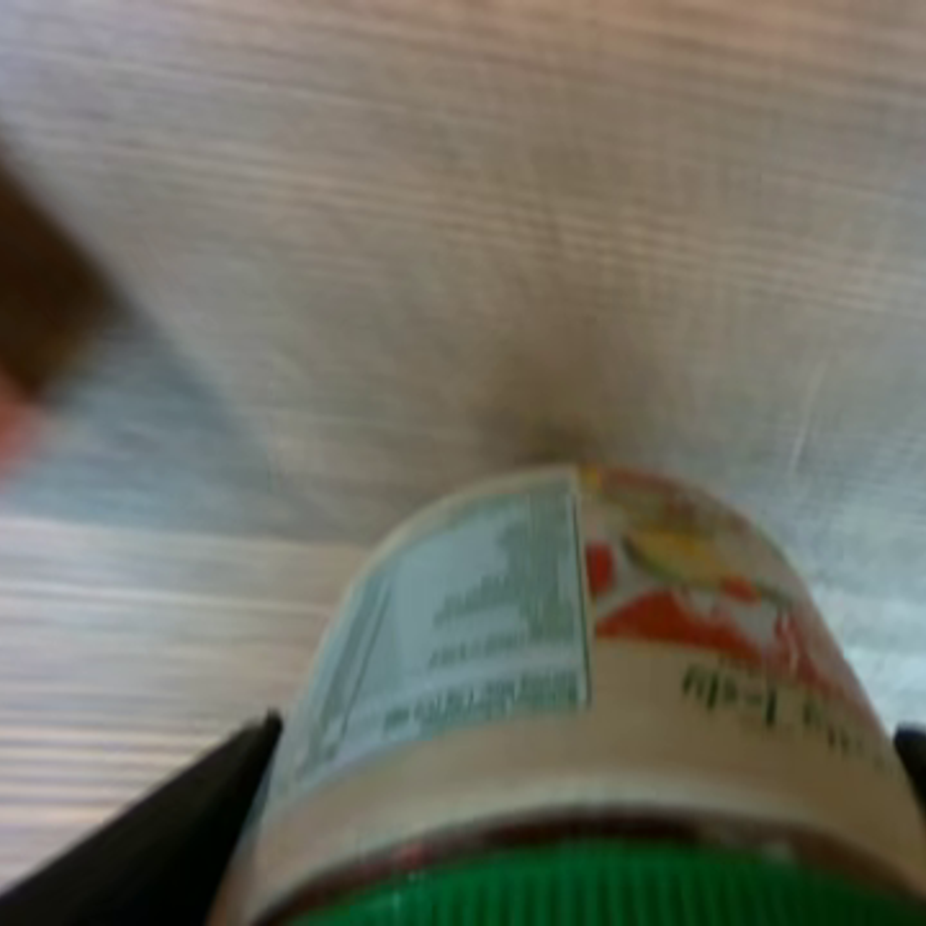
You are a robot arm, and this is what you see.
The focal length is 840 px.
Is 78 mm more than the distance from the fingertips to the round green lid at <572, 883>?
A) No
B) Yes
B
